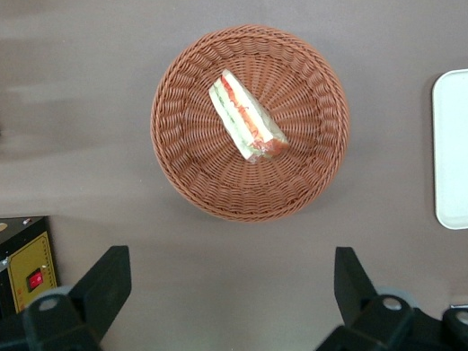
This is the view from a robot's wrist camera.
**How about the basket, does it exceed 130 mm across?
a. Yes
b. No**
a. Yes

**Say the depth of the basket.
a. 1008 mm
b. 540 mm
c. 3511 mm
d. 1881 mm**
b. 540 mm

